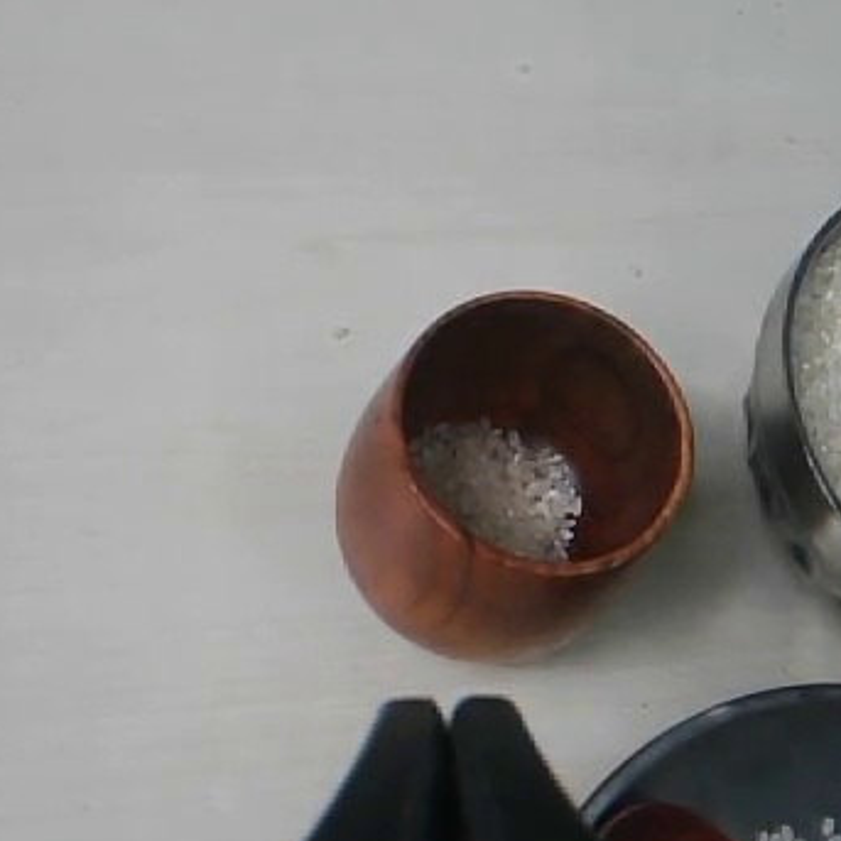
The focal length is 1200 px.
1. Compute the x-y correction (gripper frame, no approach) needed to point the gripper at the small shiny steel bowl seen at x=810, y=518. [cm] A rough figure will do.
9cm right, 4cm down
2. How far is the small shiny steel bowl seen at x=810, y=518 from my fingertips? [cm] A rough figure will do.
19cm
